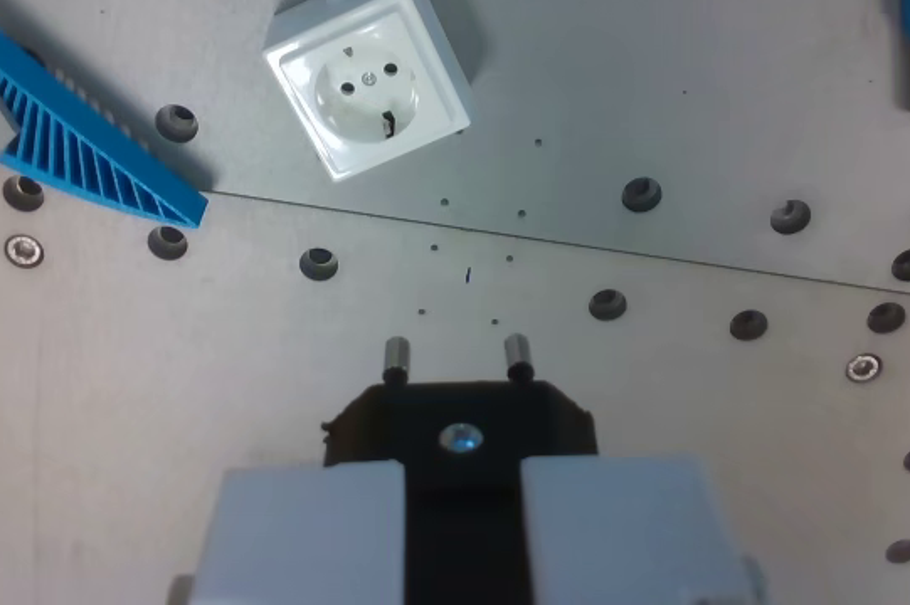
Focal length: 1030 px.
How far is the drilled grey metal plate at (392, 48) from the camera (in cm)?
43.0
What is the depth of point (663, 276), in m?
0.484
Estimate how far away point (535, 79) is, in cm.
43.7
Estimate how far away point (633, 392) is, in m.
0.515
